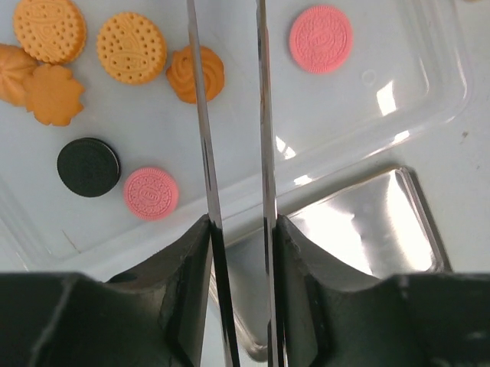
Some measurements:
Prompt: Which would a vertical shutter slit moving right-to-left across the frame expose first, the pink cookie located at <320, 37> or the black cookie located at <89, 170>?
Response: The pink cookie.

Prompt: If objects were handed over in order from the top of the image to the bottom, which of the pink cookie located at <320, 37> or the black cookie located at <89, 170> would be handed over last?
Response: The black cookie.

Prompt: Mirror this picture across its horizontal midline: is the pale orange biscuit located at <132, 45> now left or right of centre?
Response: Left.

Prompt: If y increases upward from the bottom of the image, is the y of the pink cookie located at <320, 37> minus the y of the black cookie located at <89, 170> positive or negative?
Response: Positive.

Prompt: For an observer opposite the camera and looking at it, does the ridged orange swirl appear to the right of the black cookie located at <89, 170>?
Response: No.

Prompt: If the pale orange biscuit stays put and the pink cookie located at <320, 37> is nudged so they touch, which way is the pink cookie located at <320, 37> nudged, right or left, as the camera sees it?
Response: Left.

